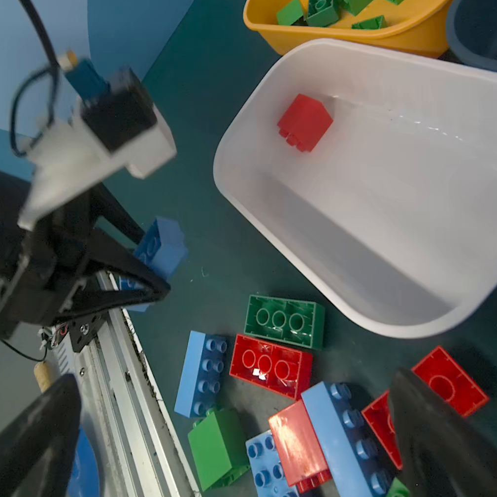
### Which of the red block at [305, 121] or the long blue brick at [203, 365] could be slid right, as the camera sees it, without getting any closer to the other?
the red block

### Suppose a pointer is wrongly resting on the long blue brick at [203, 365] instead of the red block at [305, 121]. To fix it, should it slide right or left in the picture?
right

